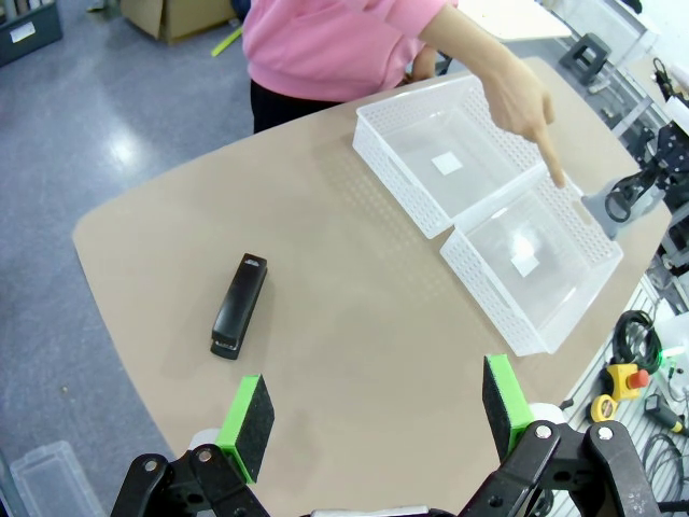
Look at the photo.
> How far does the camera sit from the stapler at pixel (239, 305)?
16 in
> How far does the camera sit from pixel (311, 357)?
18 in
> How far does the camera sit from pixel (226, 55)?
74 in
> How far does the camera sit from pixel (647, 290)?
33 in
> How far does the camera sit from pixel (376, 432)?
17 in
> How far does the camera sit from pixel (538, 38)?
40 in
